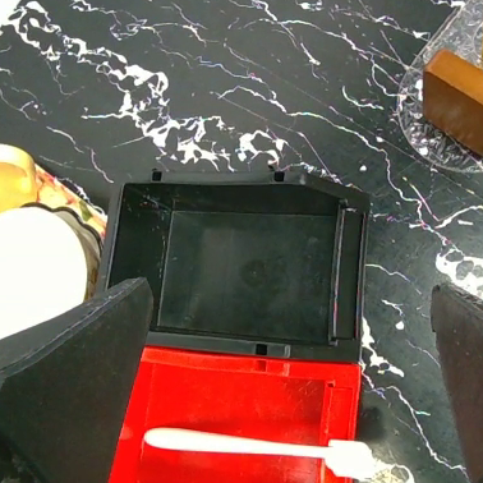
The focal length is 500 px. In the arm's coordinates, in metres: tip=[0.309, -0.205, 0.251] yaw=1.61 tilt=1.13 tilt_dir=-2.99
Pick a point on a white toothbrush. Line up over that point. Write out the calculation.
White toothbrush: at (256, 444)
Going straight down, the gripper lands at: (358, 328)
Error right in the image ≈ -0.071 m
Error up in the image ≈ -0.077 m
Image right, in the arm's axes = (cos(yaw), sin(yaw)) = (cos(1.61), sin(1.61)) = (-0.039, 0.999)
Image up, in the arm's axes = (-sin(yaw), cos(yaw)) = (-0.999, -0.039)
Move = error right · image right + error up · image up = -0.071 · (-0.039, 0.999) + (-0.077) · (-0.999, -0.039) = (0.080, -0.068) m
Target = tip + move = (0.309, -0.205) + (0.080, -0.068) = (0.389, -0.273) m
Length of the move = √(0.080² + (-0.068)²) = 0.105 m
Lined up to begin with (within 0.02 m)? 0.105 ≥ 0.02, so no
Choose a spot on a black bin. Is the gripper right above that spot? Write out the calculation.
Black bin: at (243, 263)
Going straight down, the gripper lands at: (358, 328)
Error right in the image ≈ -0.095 m
Error up in the image ≈ 0.054 m
Image right, in the arm's axes = (cos(yaw), sin(yaw)) = (cos(1.61), sin(1.61)) = (-0.039, 0.999)
Image up, in the arm's axes = (-sin(yaw), cos(yaw)) = (-0.999, -0.039)
Move = error right · image right + error up · image up = -0.095 · (-0.039, 0.999) + 0.054 · (-0.999, -0.039) = (-0.050, -0.097) m
Target = tip + move = (0.309, -0.205) + (-0.050, -0.097) = (0.259, -0.302) m
Length of the move = √((-0.050)² + (-0.097)²) = 0.109 m
Lined up (within 0.02 m)? 0.109 ≥ 0.02, so no
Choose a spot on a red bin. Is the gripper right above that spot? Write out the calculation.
Red bin: at (217, 383)
Going straight down, the gripper lands at: (358, 328)
Error right in the image ≈ -0.114 m
Error up in the image ≈ -0.041 m
Image right, in the arm's axes = (cos(yaw), sin(yaw)) = (cos(1.61), sin(1.61)) = (-0.039, 0.999)
Image up, in the arm's axes = (-sin(yaw), cos(yaw)) = (-0.999, -0.039)
Move = error right · image right + error up · image up = -0.114 · (-0.039, 0.999) + (-0.041) · (-0.999, -0.039) = (0.045, -0.112) m
Target = tip + move = (0.309, -0.205) + (0.045, -0.112) = (0.354, -0.317) m
Length of the move = √(0.045² + (-0.112)²) = 0.121 m
Lined up (within 0.02 m)? 0.121 ≥ 0.02, so no
